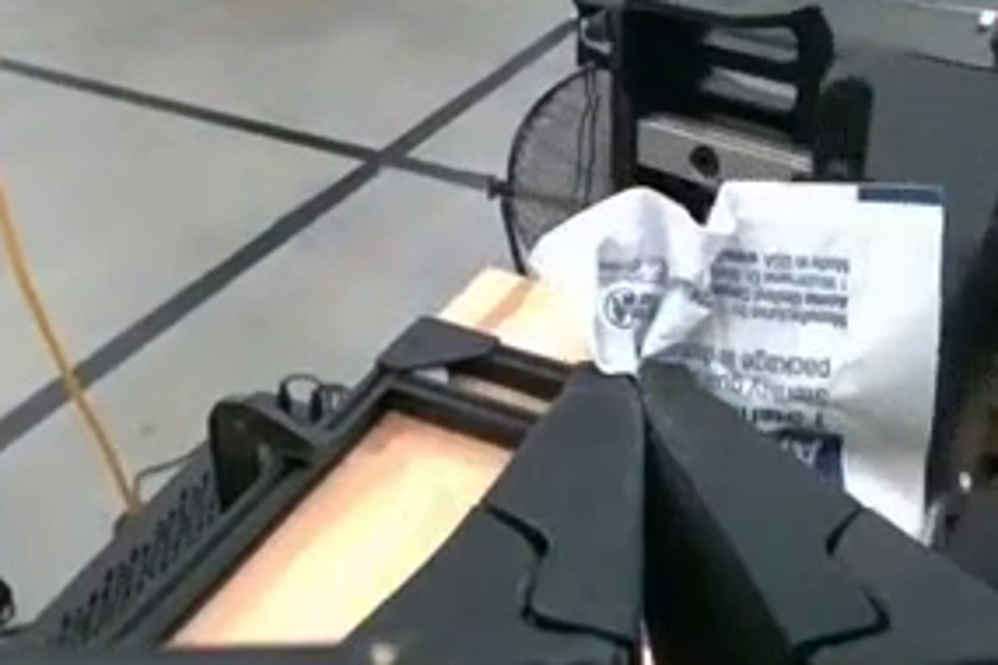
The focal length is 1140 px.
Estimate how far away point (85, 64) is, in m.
3.509
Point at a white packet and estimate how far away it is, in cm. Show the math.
Position in the image: (779, 299)
Opposite edges: (592, 346), (935, 361)
Size in the image = √((935 − 592)² + (361 − 346)²) = 343 px
Physical size ≈ 3.7 cm
Distance = focal length × physical size ÷ size in the image = 1140 × 3.7 ÷ 343 = 12.3 cm
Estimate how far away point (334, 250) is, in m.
2.555
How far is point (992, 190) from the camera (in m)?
0.146
